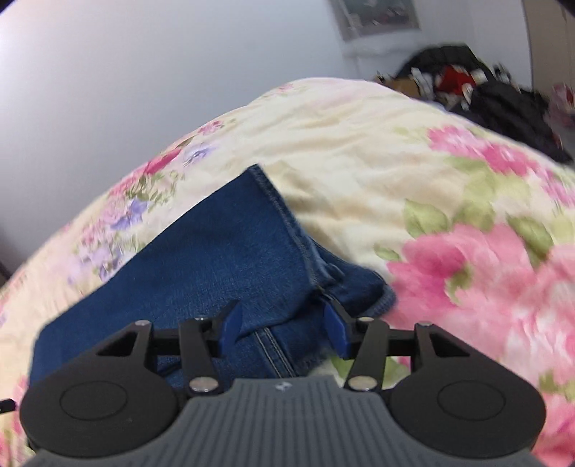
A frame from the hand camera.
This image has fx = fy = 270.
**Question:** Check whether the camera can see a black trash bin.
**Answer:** no

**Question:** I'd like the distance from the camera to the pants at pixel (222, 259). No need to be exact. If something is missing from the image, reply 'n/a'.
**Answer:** About 255 mm.

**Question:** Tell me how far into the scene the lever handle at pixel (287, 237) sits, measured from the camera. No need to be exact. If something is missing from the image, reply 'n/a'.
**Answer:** n/a

